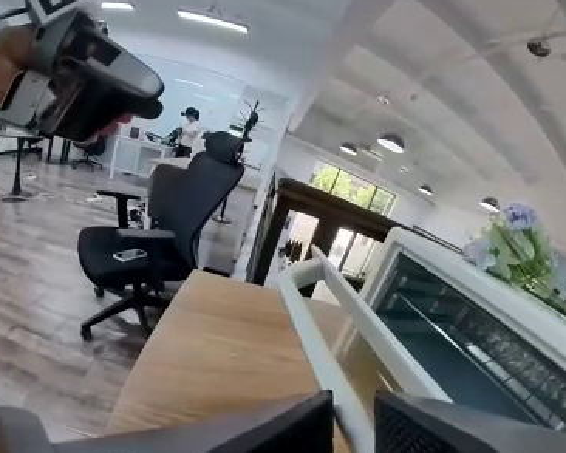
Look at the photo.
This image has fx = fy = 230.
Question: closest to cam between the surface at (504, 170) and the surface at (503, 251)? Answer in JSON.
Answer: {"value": "surface at (503, 251)"}

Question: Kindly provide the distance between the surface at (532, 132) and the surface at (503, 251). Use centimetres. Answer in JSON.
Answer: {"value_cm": 529}

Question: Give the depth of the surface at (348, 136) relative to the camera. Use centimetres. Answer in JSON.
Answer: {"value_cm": 668}

